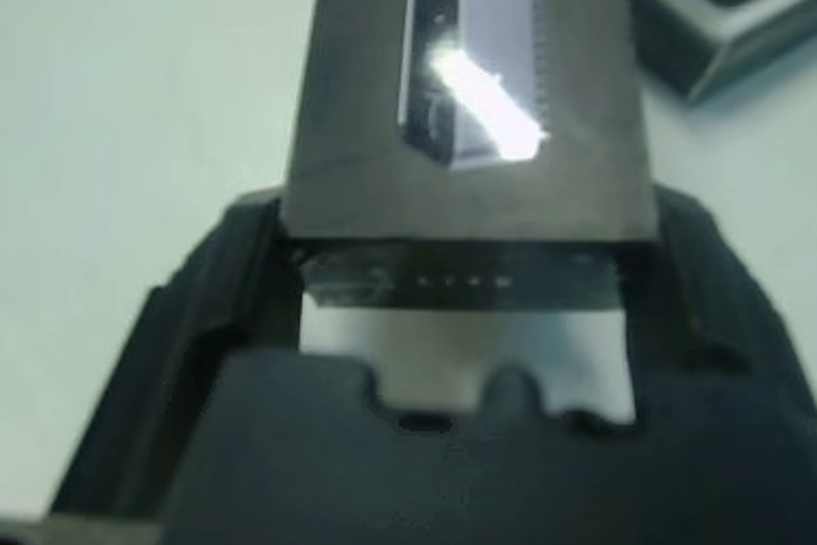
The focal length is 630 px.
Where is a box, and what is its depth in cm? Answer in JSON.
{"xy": [470, 170], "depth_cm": 9.1}
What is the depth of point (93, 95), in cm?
14.9
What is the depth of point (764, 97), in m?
0.18
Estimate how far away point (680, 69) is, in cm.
16.8
